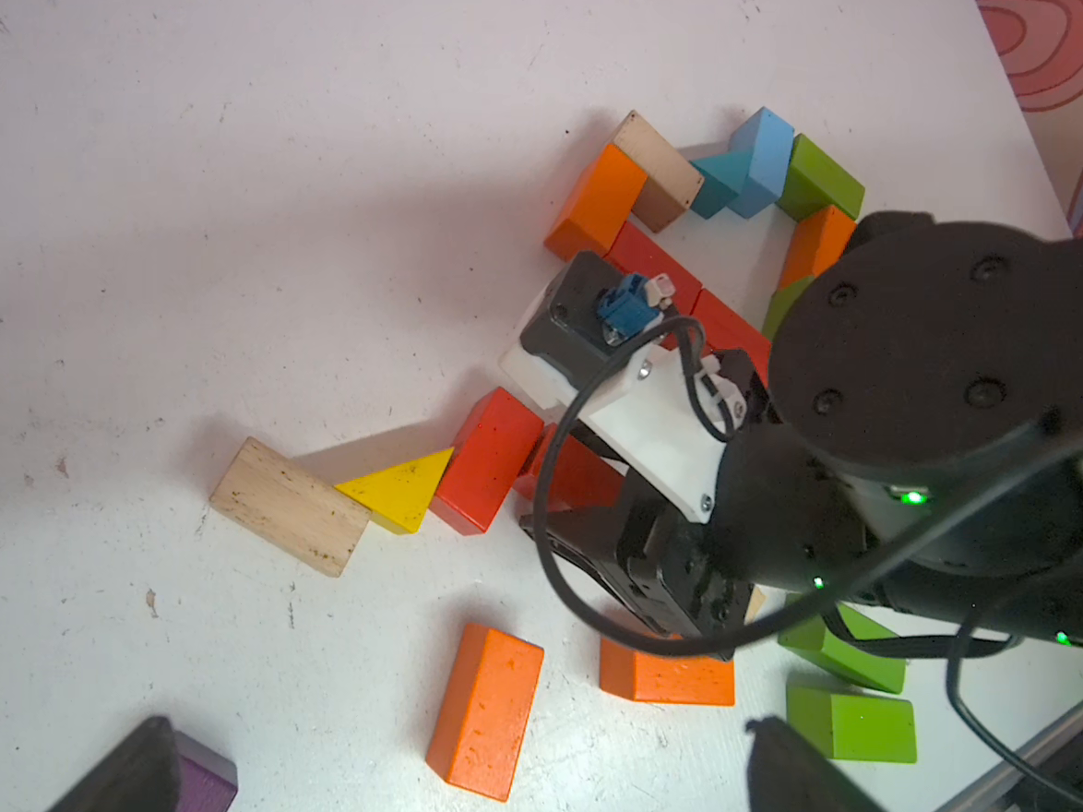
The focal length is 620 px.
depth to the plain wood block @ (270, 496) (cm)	24.8
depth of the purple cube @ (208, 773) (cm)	22.4
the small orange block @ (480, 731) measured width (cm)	3.7
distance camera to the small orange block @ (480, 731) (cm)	25.9
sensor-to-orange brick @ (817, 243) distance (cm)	40.0
